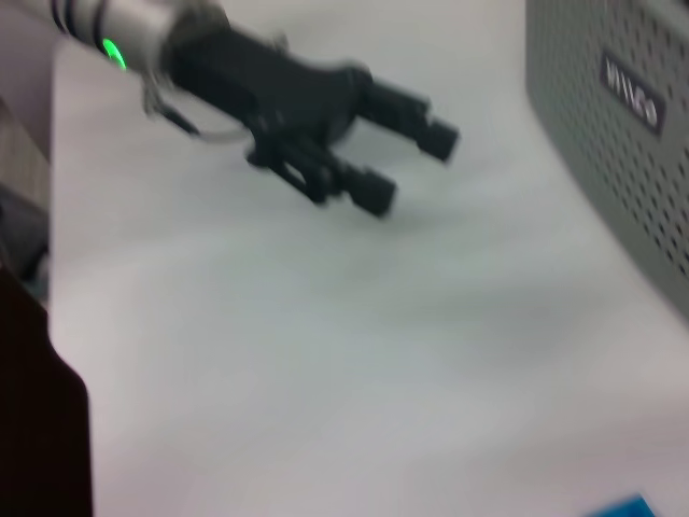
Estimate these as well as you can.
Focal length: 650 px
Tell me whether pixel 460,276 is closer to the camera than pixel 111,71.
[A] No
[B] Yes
B
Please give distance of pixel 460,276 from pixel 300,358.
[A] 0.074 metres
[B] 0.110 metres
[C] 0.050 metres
B
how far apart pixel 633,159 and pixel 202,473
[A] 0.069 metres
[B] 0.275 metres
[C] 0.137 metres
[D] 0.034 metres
B
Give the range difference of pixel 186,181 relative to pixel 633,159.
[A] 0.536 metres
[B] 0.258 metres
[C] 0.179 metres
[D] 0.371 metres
C
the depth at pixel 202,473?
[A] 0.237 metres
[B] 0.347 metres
B
